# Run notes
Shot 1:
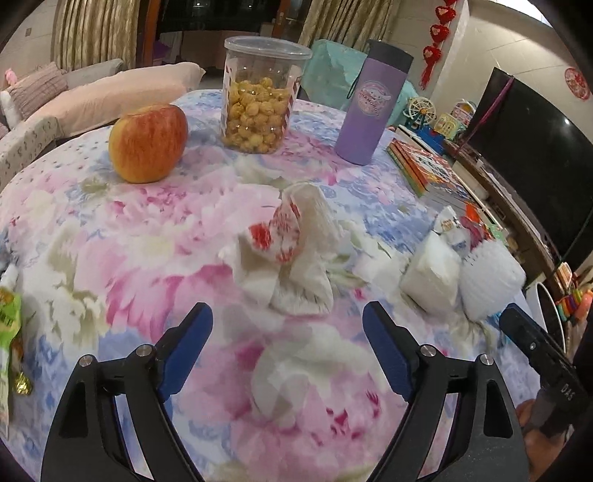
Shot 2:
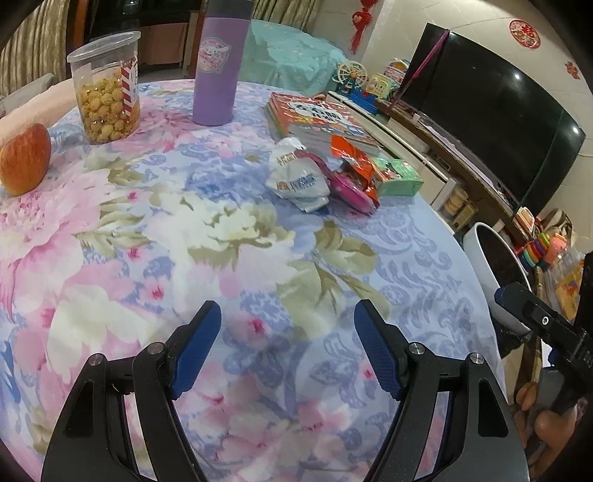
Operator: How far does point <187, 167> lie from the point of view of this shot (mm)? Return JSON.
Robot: {"result_mm": 212}
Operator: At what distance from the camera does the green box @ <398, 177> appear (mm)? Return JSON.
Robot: {"result_mm": 258}
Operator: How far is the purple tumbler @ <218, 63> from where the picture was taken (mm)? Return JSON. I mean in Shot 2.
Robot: {"result_mm": 210}
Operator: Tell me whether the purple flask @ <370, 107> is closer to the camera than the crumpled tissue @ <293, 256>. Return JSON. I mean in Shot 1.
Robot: {"result": false}
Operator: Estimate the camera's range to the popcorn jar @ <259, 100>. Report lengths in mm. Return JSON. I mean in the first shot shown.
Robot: {"result_mm": 222}
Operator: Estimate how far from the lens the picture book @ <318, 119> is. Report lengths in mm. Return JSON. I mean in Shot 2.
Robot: {"result_mm": 312}
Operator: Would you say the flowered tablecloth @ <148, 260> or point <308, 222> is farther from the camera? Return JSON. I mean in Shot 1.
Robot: {"result": "flowered tablecloth @ <148, 260>"}
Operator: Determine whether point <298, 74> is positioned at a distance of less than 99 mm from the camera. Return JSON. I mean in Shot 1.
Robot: {"result": false}
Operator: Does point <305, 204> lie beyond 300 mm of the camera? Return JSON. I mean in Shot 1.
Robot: {"result": false}
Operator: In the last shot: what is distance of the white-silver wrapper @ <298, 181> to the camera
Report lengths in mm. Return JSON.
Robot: {"result_mm": 185}
